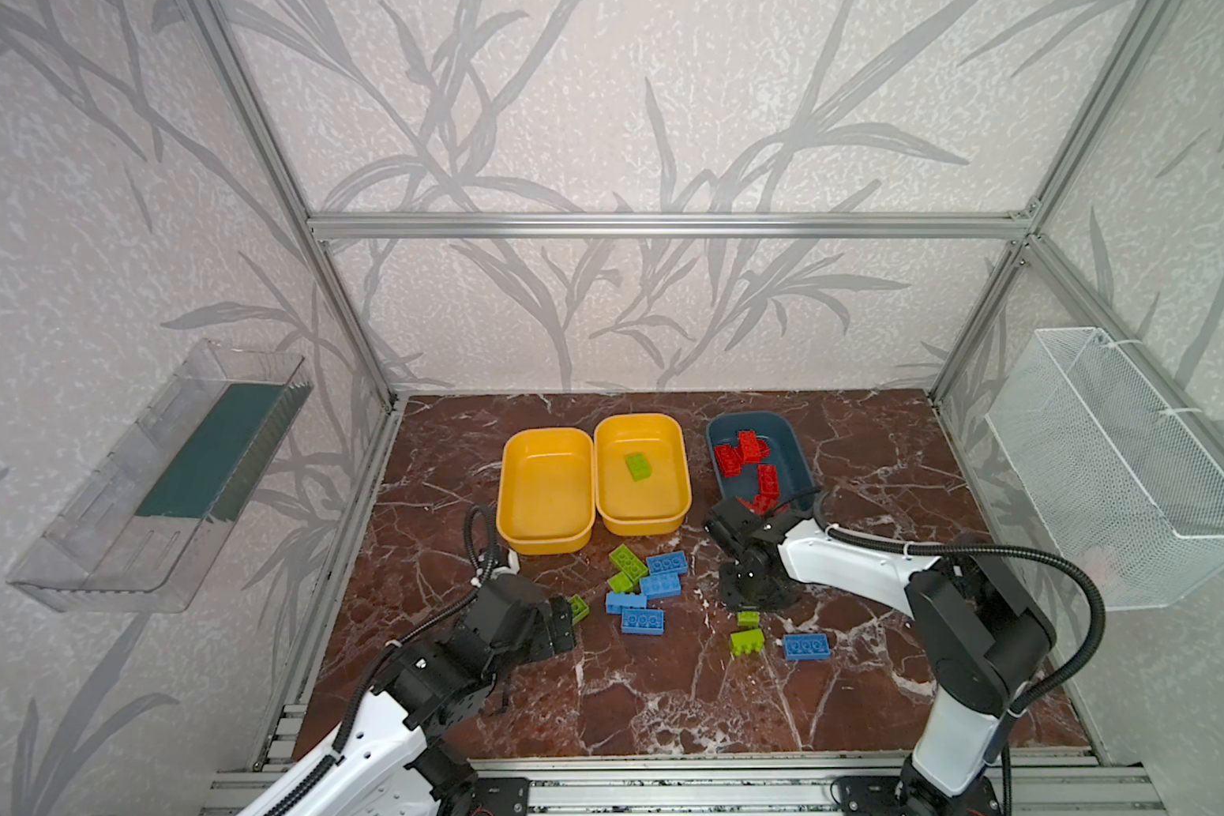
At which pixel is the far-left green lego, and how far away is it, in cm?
(639, 468), 110.0 cm
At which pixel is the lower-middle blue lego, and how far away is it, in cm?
(632, 622), 90.2 cm
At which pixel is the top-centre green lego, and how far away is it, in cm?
(630, 569), 95.3 cm
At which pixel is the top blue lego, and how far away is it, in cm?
(662, 565), 96.2 cm
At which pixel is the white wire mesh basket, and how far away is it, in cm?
(1150, 532), 62.2 cm
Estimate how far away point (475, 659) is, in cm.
57.6
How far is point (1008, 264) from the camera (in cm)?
100.6
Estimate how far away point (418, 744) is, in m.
0.518
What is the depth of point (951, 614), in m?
0.484
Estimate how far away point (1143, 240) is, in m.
0.780
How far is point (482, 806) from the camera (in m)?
0.747
